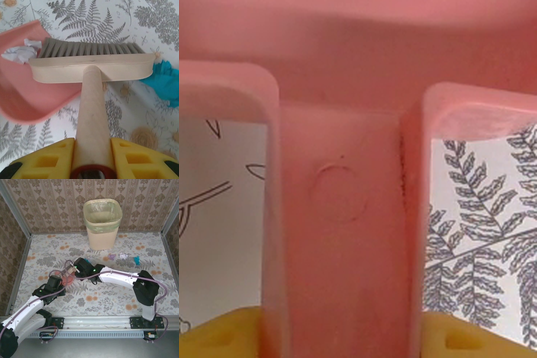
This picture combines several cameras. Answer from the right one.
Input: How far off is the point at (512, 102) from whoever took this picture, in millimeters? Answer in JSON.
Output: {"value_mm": 96}
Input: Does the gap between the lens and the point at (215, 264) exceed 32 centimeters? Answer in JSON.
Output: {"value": false}
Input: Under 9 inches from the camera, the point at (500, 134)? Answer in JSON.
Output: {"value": true}
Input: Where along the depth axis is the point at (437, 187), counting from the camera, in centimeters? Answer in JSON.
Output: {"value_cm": 14.9}
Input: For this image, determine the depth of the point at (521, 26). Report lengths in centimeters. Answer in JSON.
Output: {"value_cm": 13.7}
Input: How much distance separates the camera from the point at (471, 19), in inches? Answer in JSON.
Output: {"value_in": 5.3}
